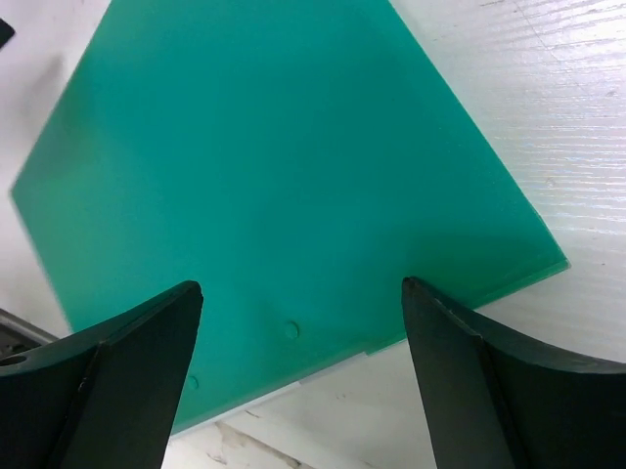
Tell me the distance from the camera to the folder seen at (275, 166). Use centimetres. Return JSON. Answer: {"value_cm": 17.9}
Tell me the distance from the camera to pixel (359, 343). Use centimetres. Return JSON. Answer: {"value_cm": 16.8}
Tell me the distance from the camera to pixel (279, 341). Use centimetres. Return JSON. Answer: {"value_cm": 19.3}
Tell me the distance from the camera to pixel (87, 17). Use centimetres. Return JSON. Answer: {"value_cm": 26.6}
